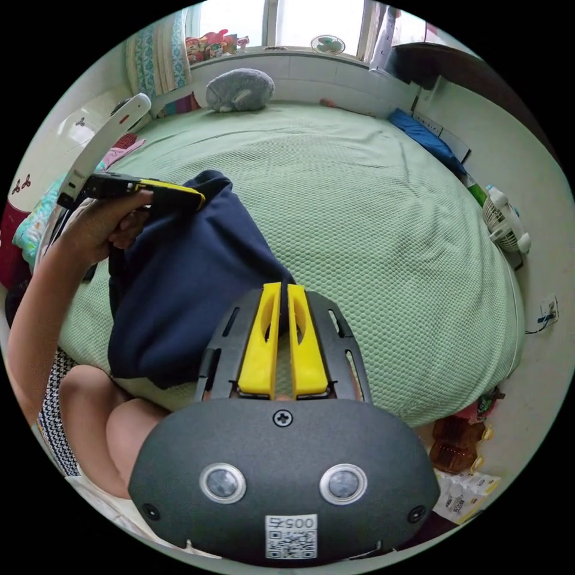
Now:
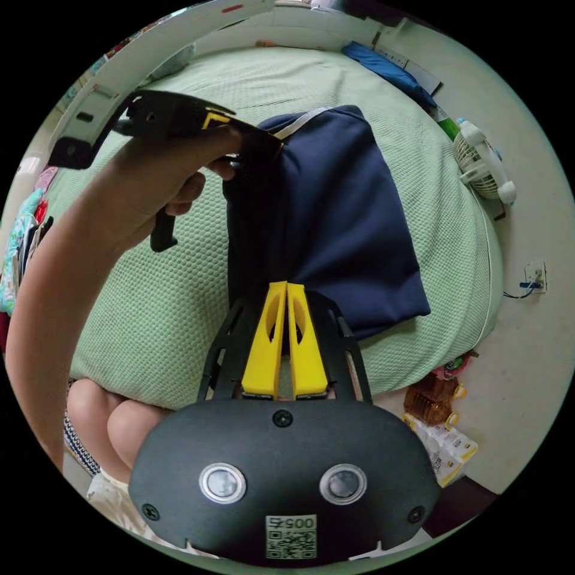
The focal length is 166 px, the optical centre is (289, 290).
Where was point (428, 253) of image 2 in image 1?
[482, 293]
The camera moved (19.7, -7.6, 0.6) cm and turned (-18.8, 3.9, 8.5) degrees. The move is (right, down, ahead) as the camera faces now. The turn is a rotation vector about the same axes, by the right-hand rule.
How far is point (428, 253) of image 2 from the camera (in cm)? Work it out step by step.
In image 1: (482, 293)
Lens distortion: too large to triangulate
Estimated depth ≈ 25.2 cm
